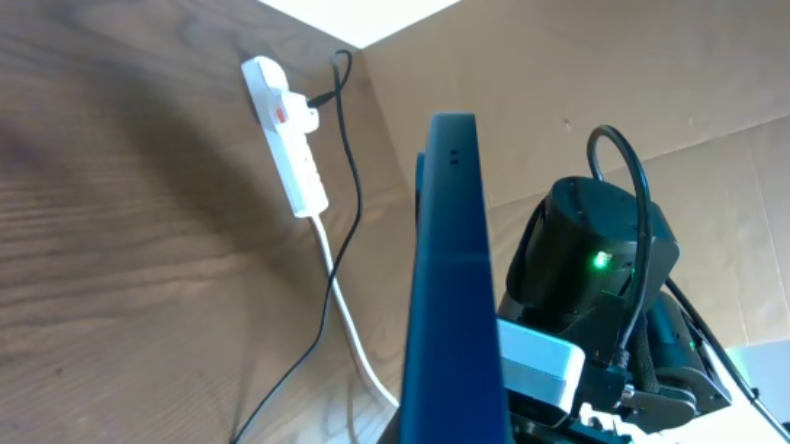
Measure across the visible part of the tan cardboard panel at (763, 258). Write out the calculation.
Actual size ≈ 39.1 cm
Edge pixels: (733, 135), (784, 338)
Size in the image = sqrt((784 - 733)^2 + (338 - 135)^2) = 209 px
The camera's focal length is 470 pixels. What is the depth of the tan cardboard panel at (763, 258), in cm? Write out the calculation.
Depth = focal length * actual size / size in the image = 470 * 39.1 / 209 = 87.9 cm
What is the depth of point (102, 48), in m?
0.40
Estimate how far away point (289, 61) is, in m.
0.71
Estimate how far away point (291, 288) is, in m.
0.56
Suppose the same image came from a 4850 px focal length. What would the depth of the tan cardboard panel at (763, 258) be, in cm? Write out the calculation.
Depth = focal length * actual size / size in the image = 4850 * 39.1 / 209 = 907.3 cm
